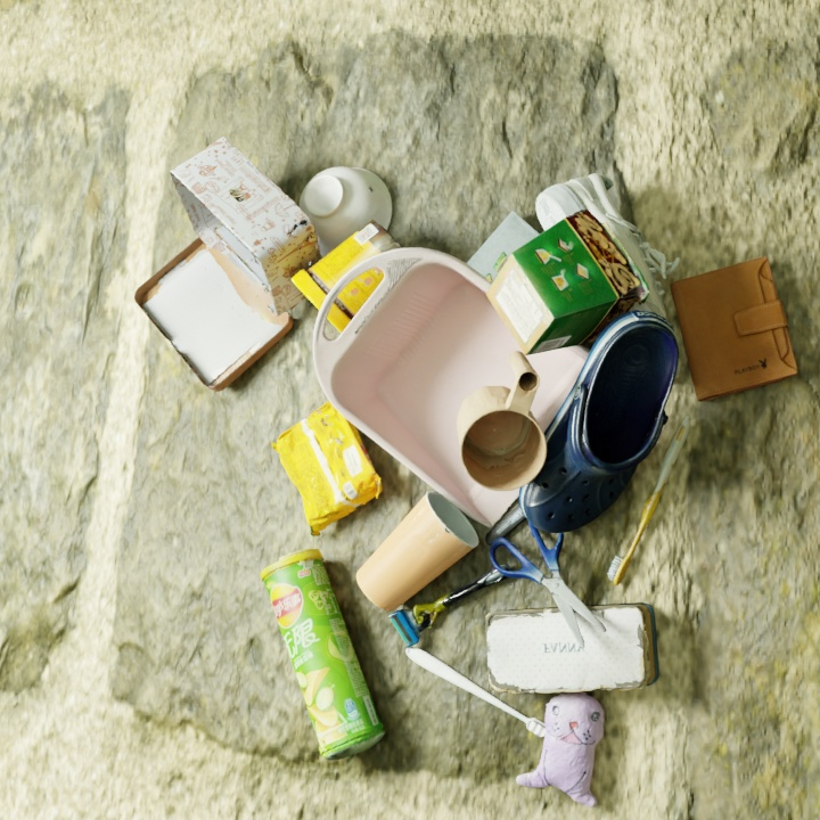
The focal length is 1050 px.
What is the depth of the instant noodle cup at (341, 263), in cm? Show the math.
Edge pixels: (313, 306), (389, 234)
Physical size parallel to the image plane ~ 11.8 cm
Apparent size = sqrt((389 - 313)**2 + (306 - 234)**2) = 105 px
Depth = focal length * physical size / apparent size = 1050 * 11.8 / 105 = 118.0 cm
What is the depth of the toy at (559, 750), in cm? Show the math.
Edge pixels: (588, 694), (559, 789)
Physical size parallel to the image plane ~ 10.1 cm
Apparent size = sqrt((588 - 559)**2 + (789 - 694)**2) = 99 px
Depth = focal length * physical size / apparent size = 1050 * 10.1 / 99 = 107.1 cm
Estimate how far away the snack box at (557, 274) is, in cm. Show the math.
Edge pixels: (506, 324), (622, 250)
Physical size parallel to the image plane ~ 13.6 cm
Apparent size = sqrt((622 - 506)**2 + (324 - 250)**2) = 138 px
Depth = focal length * physical size / apparent size = 1050 * 13.6 / 138 = 103.5 cm
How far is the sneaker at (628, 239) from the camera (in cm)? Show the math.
Edge pixels: (535, 200), (667, 311)
Physical size parallel to the image plane ~ 18.3 cm
Apparent size = sqrt((667 - 535)**2 + (311 - 200)**2) = 172 px
Depth = focal length * physical size / apparent size = 1050 * 18.3 / 172 = 111.7 cm
